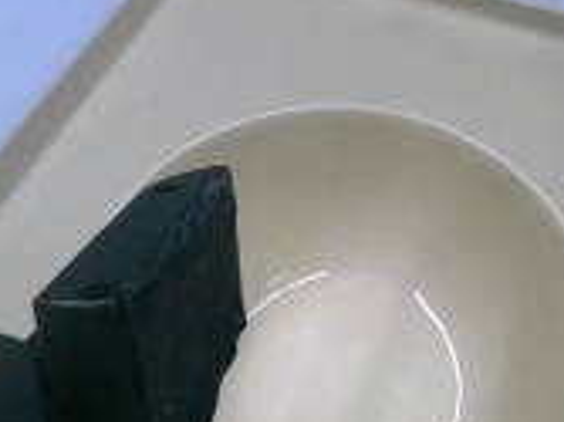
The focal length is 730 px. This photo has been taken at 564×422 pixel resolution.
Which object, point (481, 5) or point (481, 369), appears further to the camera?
point (481, 5)

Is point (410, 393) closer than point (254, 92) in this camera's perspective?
Yes

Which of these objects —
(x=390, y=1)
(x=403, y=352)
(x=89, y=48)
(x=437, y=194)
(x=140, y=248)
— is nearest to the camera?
(x=140, y=248)

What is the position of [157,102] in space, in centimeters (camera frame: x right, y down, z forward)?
(-4.6, -4.1, 29.5)

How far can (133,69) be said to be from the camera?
306 millimetres

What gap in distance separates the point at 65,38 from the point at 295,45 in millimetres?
93

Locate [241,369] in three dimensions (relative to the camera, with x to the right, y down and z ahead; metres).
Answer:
(-0.012, 0.049, 0.227)

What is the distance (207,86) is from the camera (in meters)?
0.300

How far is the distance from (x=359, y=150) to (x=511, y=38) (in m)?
0.143

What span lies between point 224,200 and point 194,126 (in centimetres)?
18.7

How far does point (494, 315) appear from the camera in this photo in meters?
0.207

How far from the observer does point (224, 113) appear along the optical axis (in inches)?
11.45

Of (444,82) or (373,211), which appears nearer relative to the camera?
(373,211)

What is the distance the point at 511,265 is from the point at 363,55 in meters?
0.142

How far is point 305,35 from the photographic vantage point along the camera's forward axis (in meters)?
0.316

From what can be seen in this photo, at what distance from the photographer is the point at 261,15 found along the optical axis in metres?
0.324

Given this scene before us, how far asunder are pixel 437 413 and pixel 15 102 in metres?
0.197

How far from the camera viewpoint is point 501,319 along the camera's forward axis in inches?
8.06

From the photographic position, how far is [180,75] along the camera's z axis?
0.996ft

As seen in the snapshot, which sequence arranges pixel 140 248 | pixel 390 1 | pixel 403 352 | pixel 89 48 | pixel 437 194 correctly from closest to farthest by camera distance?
pixel 140 248 → pixel 437 194 → pixel 403 352 → pixel 89 48 → pixel 390 1

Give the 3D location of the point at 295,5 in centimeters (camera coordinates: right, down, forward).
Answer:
(0.7, -9.0, 32.8)

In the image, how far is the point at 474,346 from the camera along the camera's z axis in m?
0.218

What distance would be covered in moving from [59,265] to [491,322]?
0.140 metres
